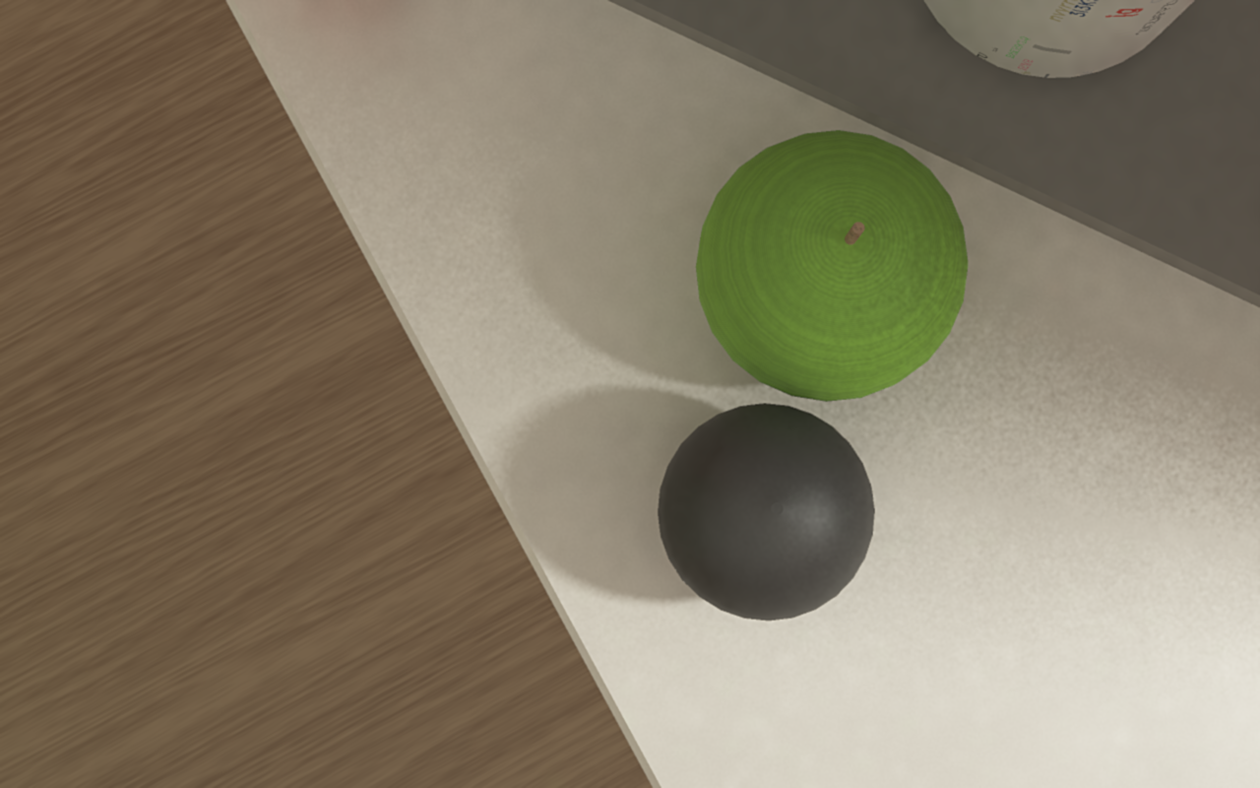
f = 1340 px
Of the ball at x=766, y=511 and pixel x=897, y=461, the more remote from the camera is pixel x=897, y=461.
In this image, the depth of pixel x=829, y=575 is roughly 294 millimeters.
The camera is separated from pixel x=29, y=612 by 1083 millimeters.
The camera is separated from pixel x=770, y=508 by 286 millimeters.
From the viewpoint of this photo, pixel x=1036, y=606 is 334 millimeters away.
